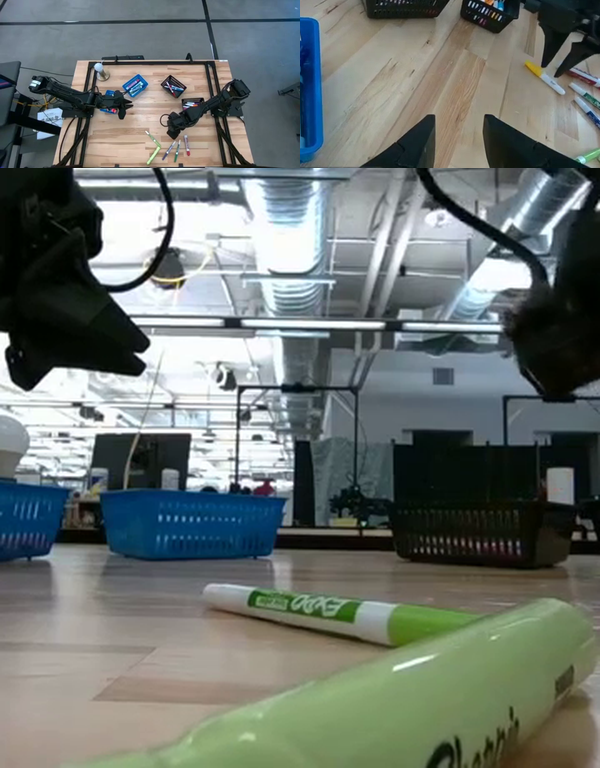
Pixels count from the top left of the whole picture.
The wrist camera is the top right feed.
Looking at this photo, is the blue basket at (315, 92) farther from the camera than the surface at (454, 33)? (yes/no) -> no
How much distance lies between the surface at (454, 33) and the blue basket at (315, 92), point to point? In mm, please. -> Straight line: 269 mm.
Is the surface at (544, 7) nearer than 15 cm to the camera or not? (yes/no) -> no
